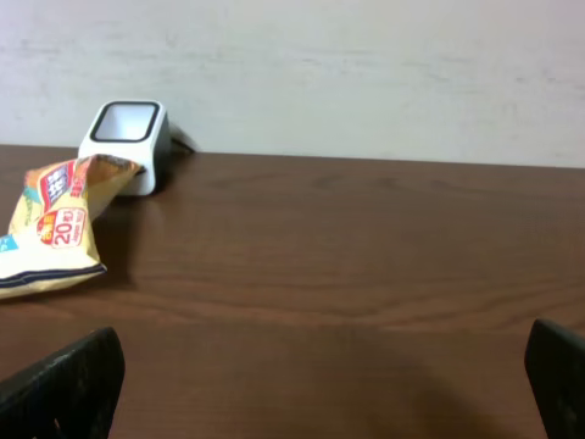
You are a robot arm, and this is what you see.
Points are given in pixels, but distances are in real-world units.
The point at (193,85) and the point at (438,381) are 49.2 cm apart.
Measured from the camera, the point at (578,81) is 52.4 cm away.
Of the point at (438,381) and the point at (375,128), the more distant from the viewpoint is the point at (375,128).
